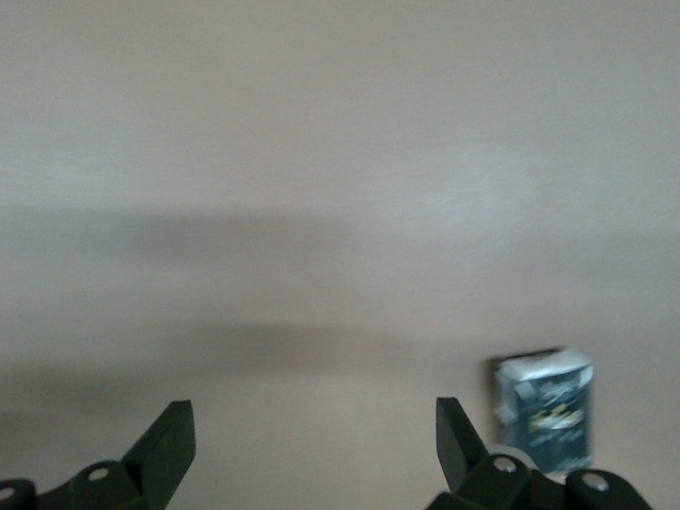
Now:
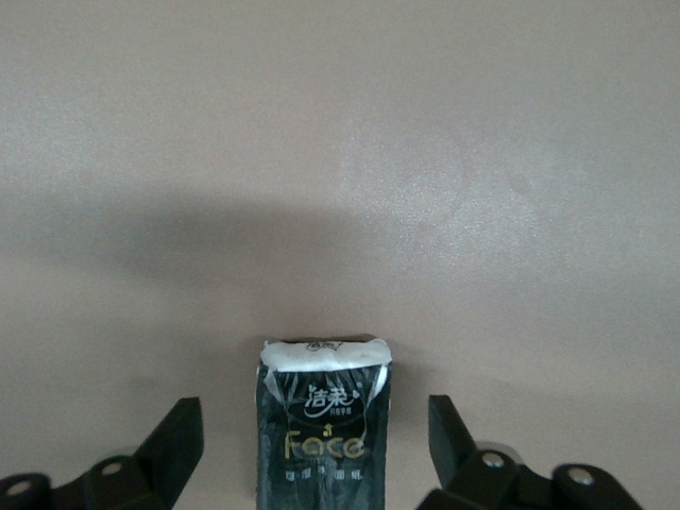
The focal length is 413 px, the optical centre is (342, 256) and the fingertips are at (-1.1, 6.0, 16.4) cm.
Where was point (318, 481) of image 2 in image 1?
[550, 444]
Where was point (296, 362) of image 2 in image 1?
[533, 372]
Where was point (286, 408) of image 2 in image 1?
[528, 402]
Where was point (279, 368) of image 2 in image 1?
[524, 376]
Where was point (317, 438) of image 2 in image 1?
[548, 418]
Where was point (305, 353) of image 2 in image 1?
[535, 363]
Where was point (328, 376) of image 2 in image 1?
[553, 378]
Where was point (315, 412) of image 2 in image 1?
[546, 402]
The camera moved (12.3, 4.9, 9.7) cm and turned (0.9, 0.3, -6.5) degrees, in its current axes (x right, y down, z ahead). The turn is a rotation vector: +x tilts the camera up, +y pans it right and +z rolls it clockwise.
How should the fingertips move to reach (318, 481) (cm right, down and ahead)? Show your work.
In image 1: (550, 444)
Lens distortion: small
With the camera's turn undone = (550, 444) rotated by (-0.9, -0.3, 6.5) degrees = (526, 474)
Shift in x = 526 − 318 = 208 px
Pixels from centre = 526 − 342 = 184 px
Depth = (focal length × move right − pixels from centre × move ahead) ÷ shift = (413 × 12.3 − 184 × 9.7) ÷ 208 = (5079.9 − 1784.8) ÷ 208 = 3295.1 ÷ 208 = 15.8 cm
Right of the camera = (x − centre x) × depth ÷ focal length = (318 − 342) × 15.8 ÷ 413 = -0.9 cm
Down from the camera = (y − centre y) × depth ÷ focal length = (481 − 256) × 15.8 ÷ 413 = 8.6 cm
From the fingertips = (right, down, depth) − fingertips = (-0.9, 8.6, 15.8) − (-1.1, 6.0, 16.4) = (0.2, 2.6, -0.6) cm
Between the fingers? no
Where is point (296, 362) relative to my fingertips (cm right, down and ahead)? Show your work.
In image 1: (533, 372)
Lens distortion: small
With the camera's turn undone = (533, 372) rotated by (-0.9, -0.3, 6.5) degrees = (517, 400)
Shift in x = 517 − 296 = 221 px
Pixels from centre = 517 − 342 = 175 px
Depth = (focal length × move right − pixels from centre × move ahead) ÷ shift = (413 × 12.3 − 175 × 9.7) ÷ 221 = (5079.9 − 1697.5) ÷ 221 = 3382.4 ÷ 221 = 15.3 cm
Right of the camera = (x − centre x) × depth ÷ focal length = (296 − 342) × 15.3 ÷ 413 = -1.7 cm
Down from the camera = (y − centre y) × depth ÷ focal length = (362 − 256) × 15.3 ÷ 413 = 3.9 cm
From the fingertips = (right, down, depth) − fingertips = (-1.7, 3.9, 15.3) − (-1.1, 6.0, 16.4) = (-0.6, -2.1, -1.1) cm
Between the fingers? no
